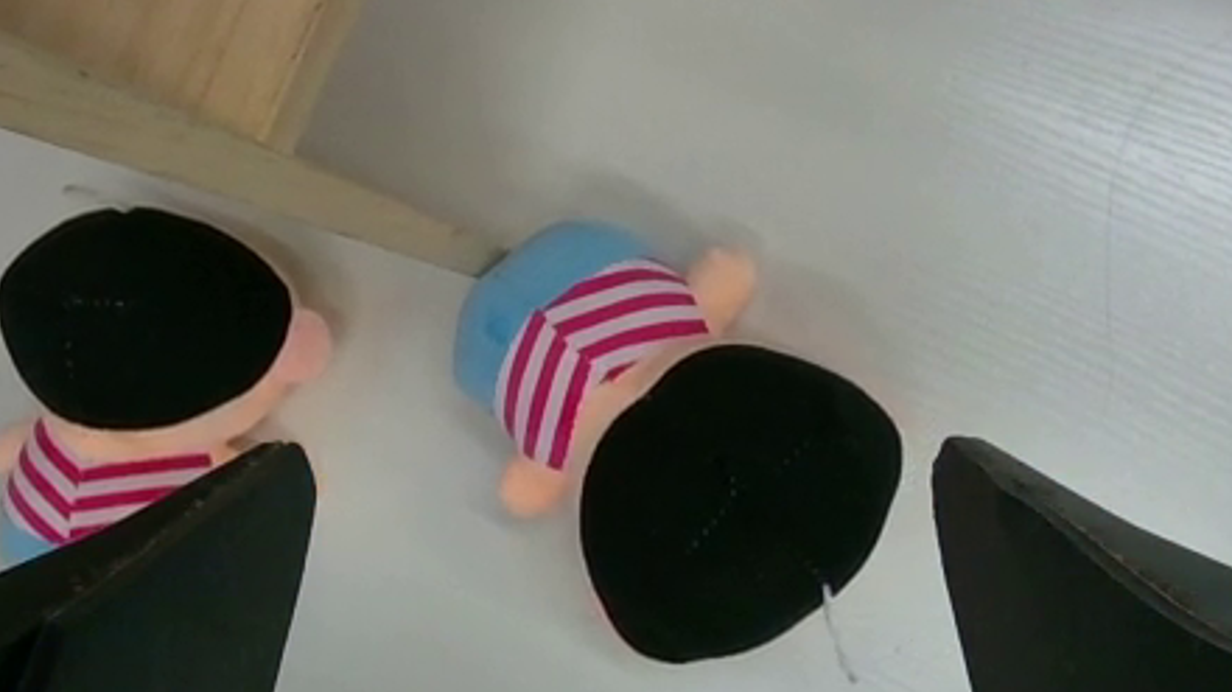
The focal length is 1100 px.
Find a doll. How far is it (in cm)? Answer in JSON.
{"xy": [737, 469], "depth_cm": 34.8}
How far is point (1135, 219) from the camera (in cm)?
40.6
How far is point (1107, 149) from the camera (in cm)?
40.9
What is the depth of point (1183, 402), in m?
0.40
